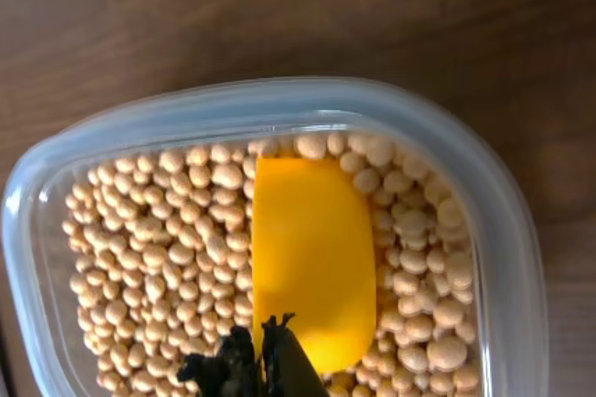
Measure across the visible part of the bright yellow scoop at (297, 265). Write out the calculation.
Physical span: about 3.1 cm
Endpoints: (252, 265), (373, 265)
Span in the image = 373 - 252 = 121 px
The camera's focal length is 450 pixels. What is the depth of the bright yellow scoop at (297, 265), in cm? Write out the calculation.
Depth = focal length * physical span / span in the image = 450 * 3.1 / 121 = 11.5 cm
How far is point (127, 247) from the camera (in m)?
0.15
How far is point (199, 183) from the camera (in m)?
0.14
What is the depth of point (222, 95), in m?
0.11
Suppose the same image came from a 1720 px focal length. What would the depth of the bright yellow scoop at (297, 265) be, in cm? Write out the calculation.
Depth = focal length * physical span / span in the image = 1720 * 3.1 / 121 = 44.1 cm
